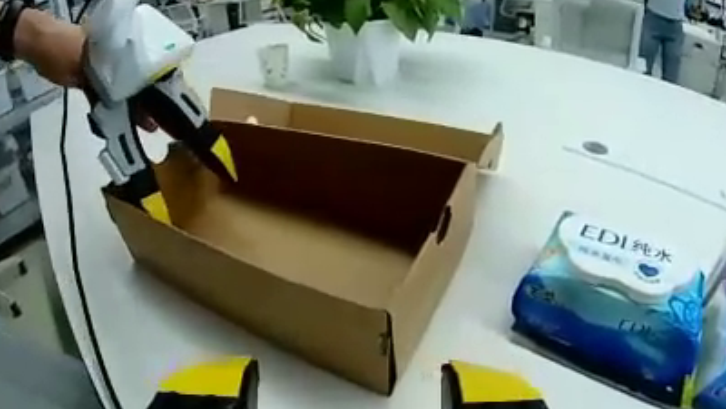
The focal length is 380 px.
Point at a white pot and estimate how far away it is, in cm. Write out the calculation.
Position in the image: (367, 55)
Edge pixels: (330, 59), (400, 50)
Size in pixels = sqrt((400 - 330)^2 + (59 - 50)^2) = 71 px
True size ≈ 14.3 cm
Depth = focal length * true size / size in pixels = 380 * 14.3 / 71 = 76.5 cm
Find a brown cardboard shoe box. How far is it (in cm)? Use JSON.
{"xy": [334, 244], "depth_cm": 34.5}
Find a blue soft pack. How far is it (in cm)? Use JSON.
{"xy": [608, 299], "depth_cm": 19.4}
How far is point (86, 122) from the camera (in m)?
0.784
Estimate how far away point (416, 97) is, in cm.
65.5
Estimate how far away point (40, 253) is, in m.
1.587
